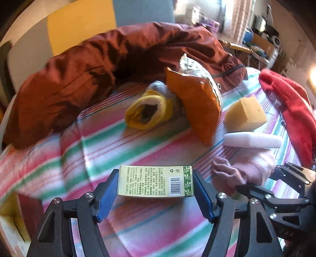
| sensor-to-pixel (79, 86) distance | 13.9 cm. |
| sensor-to-small pale-green printed cardboard box at (155, 184) distance | 10.4 cm. |
| sensor-to-pixel (122, 122) distance | 17.6 cm. |
| sensor-to-pixel (70, 107) distance | 14.9 cm. |
